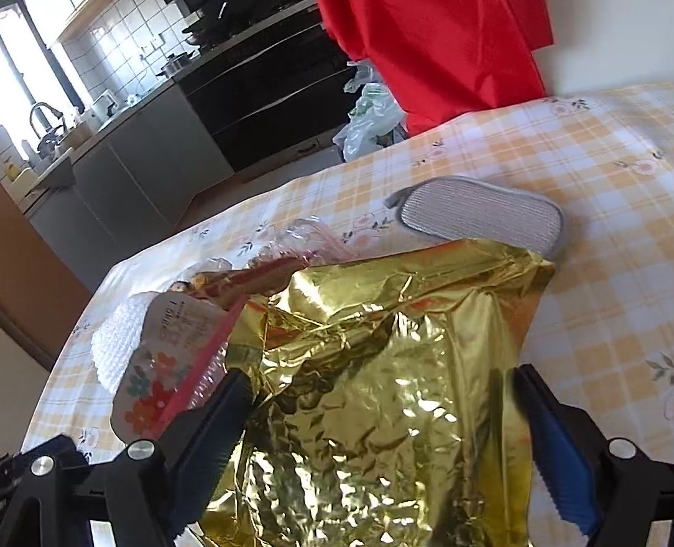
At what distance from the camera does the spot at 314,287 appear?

5.7 inches.

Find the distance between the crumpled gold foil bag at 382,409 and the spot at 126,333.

10.7 inches.

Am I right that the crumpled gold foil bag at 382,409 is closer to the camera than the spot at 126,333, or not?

Yes.

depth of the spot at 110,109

78.2 inches.

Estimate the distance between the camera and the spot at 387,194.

18.1 inches.

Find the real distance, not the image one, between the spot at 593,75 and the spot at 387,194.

14.6 inches.

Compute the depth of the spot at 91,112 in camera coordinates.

84.3 inches.

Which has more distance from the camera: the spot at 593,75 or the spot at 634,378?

The spot at 593,75.

